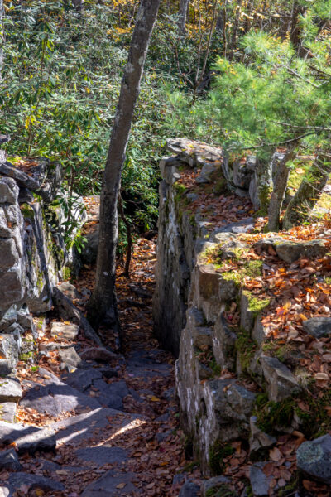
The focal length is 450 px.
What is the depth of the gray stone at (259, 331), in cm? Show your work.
Edge pixels: (257, 316), (260, 347)
Real size ~ 30.7 cm
Size in pixels = sqrt((260 - 257)**2 + (347 - 316)**2) = 31 px
Depth = focal length * real size / size in pixels = 450 * 30.7 / 31 = 445.6 cm
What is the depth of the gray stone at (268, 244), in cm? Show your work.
Edge pixels: (252, 245), (281, 243)
Real size ~ 35.6 cm
Size in pixels = sqrt((281 - 252)**2 + (245 - 243)**2) = 29 px
Depth = focal length * real size / size in pixels = 450 * 35.6 / 29 = 552.4 cm
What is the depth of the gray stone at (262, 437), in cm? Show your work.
Edge pixels: (253, 415), (253, 454)
Real size ~ 30.9 cm
Size in pixels = 454 - 415 = 39 px
Depth = focal length * real size / size in pixels = 450 * 30.9 / 39 = 356.5 cm
